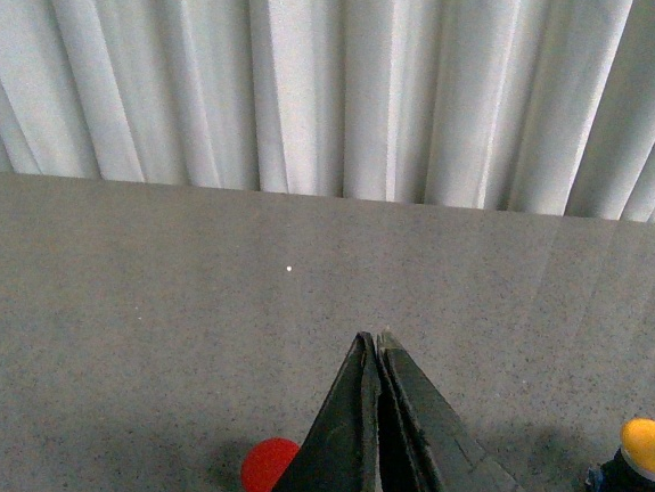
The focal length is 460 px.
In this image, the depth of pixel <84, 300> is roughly 49.8 cm.
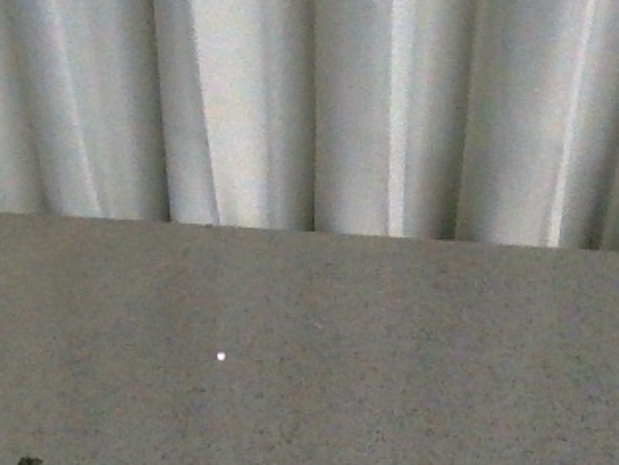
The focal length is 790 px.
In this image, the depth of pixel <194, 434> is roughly 47.0 cm.
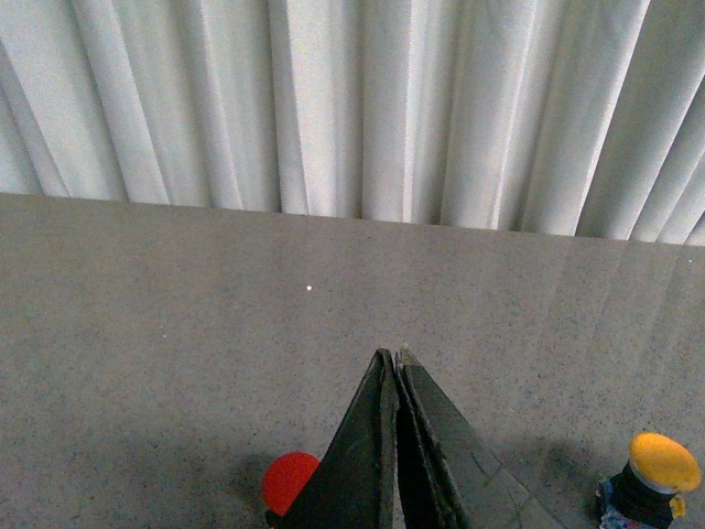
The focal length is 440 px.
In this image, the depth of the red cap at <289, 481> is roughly 24.8 cm.
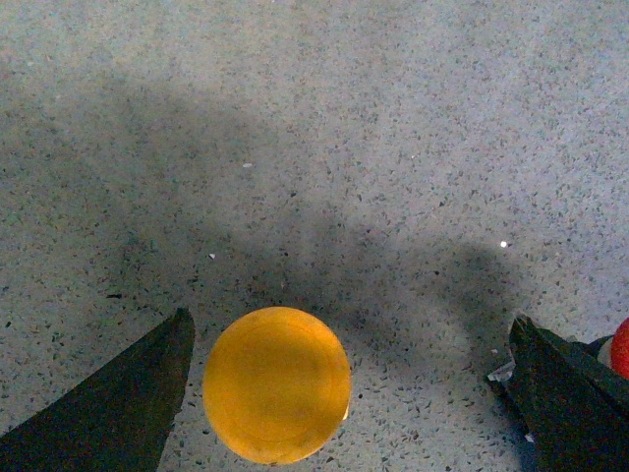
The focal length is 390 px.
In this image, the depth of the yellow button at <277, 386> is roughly 9.3 cm.
